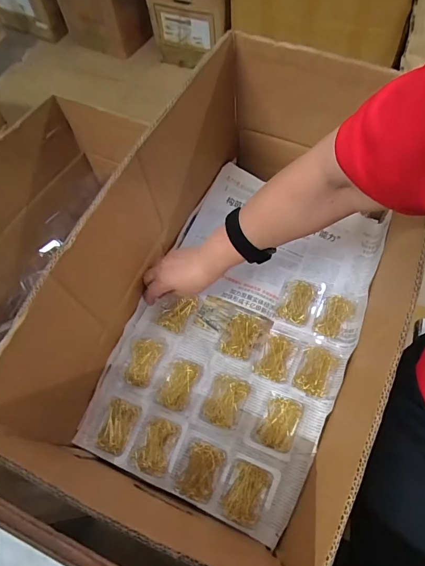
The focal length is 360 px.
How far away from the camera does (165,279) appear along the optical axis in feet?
1.701

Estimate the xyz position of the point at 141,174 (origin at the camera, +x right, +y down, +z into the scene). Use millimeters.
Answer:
(-89, -137, 491)

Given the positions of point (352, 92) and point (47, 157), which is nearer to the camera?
point (352, 92)

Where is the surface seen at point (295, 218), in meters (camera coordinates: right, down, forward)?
(0.089, -0.066, 0.386)

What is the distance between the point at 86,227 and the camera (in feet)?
1.338

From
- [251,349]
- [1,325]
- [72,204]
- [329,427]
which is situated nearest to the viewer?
[329,427]

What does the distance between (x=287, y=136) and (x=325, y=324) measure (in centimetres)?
34.5

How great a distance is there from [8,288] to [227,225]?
74.1 centimetres

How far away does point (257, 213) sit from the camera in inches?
15.55

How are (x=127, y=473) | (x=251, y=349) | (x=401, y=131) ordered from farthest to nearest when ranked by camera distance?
(x=251, y=349) → (x=127, y=473) → (x=401, y=131)

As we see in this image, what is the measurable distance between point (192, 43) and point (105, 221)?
5.933 feet

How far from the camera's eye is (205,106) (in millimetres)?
589

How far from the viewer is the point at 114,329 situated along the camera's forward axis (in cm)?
54.0

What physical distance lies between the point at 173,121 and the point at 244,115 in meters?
0.198

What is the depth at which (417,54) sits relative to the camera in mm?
1160

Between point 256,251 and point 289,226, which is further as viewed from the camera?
point 256,251

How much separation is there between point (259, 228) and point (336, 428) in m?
0.268

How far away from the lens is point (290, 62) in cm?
54.1

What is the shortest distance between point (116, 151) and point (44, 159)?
32.9 cm

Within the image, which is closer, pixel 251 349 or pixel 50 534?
pixel 50 534

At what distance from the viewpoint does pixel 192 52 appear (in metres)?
1.948

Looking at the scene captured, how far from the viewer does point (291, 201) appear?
1.219 ft

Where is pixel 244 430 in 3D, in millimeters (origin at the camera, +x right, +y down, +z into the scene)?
(48, 217, 507)
